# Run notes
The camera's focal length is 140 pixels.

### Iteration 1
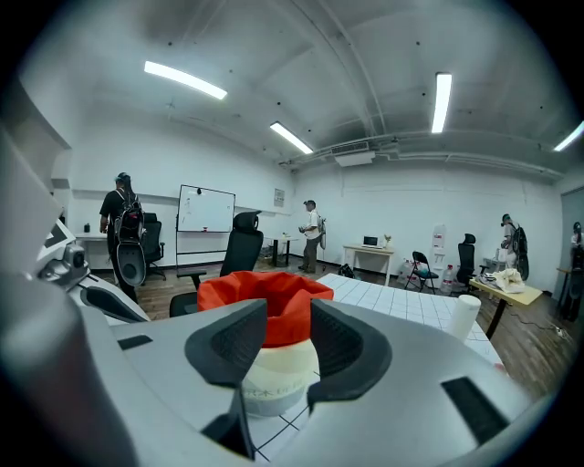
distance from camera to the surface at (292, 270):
10.6 feet.
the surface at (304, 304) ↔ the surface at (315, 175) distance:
15.5 feet.
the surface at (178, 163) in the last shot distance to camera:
7.2 feet.

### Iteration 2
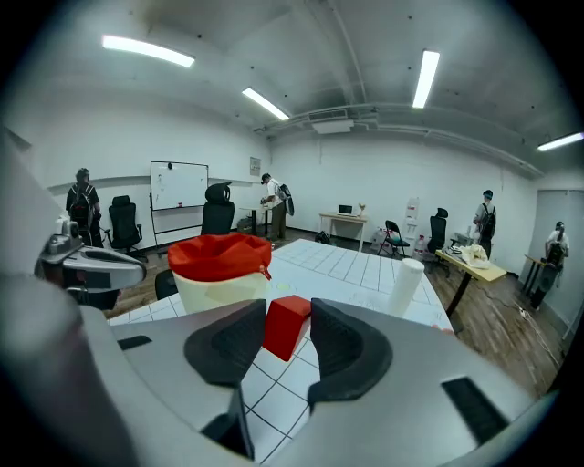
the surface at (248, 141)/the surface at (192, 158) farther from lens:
The surface at (248, 141).
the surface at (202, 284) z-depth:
0.5 feet.
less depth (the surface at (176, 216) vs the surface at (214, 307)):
The surface at (214, 307).
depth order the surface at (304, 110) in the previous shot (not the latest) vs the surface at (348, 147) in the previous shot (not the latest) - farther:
The surface at (348, 147) in the previous shot (not the latest).
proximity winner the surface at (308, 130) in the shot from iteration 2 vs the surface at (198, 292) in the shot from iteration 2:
The surface at (198, 292) in the shot from iteration 2.
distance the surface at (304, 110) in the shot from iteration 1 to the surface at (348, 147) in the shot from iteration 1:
4.3 feet.
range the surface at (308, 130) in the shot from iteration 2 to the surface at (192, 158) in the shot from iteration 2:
10.7 feet.
